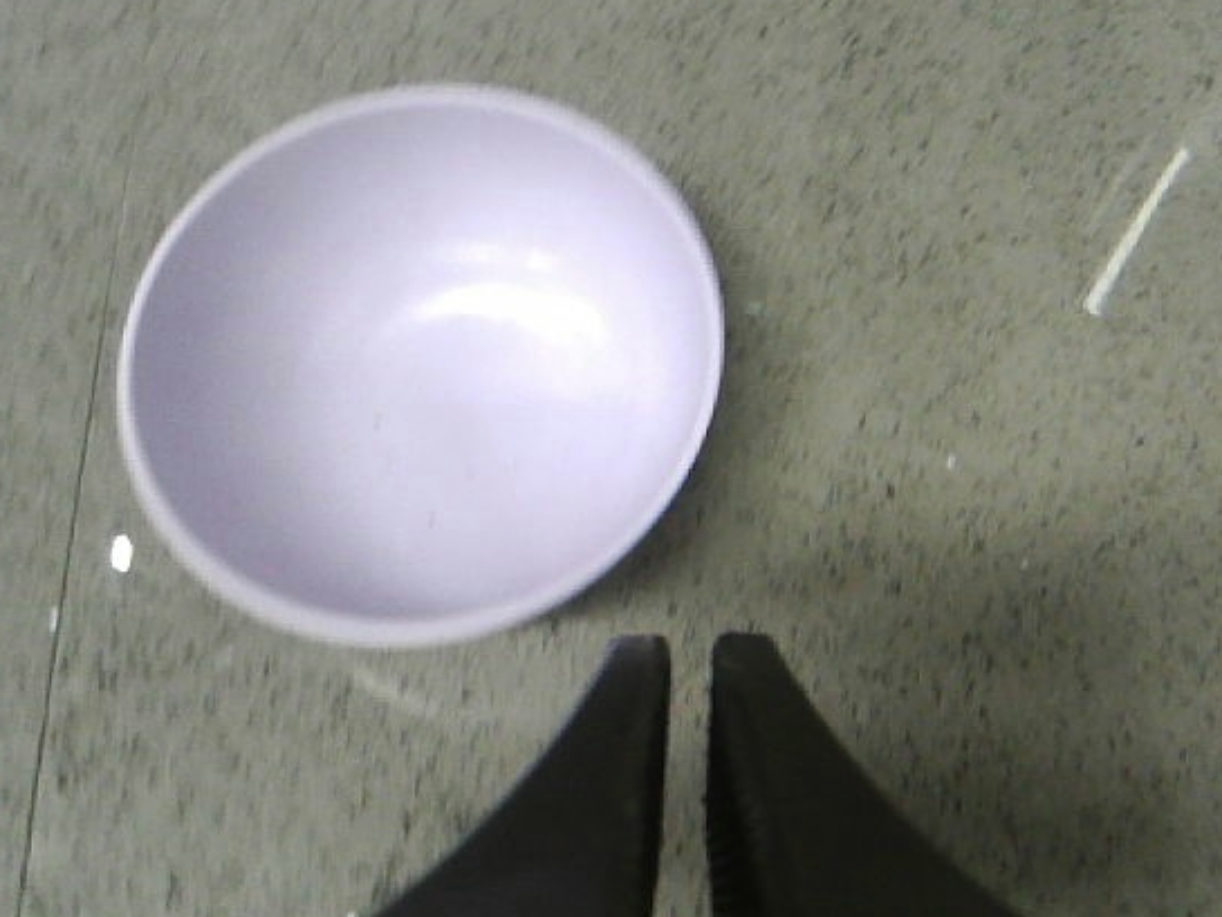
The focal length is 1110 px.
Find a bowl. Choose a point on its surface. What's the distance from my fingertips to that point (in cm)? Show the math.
Where the fingertips would meet: pixel (695, 716), depth ≈ 12.0 cm
Bowl: pixel (418, 368), depth ≈ 29.9 cm
Ahead = object depth − fingertip depth = 29.9 − 12.0 = 17.9 cm
Right of the fingertips ≈ -7.4 cm
Down from the fingertips ≈ -4.9 cm
Distance = √(ahead² + right² + down²) = √(17.9² + (-7.4)² + (-4.9)²) = 20.0 cm
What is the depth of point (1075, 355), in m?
0.320
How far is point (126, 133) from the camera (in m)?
0.341
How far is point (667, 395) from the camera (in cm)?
26.8
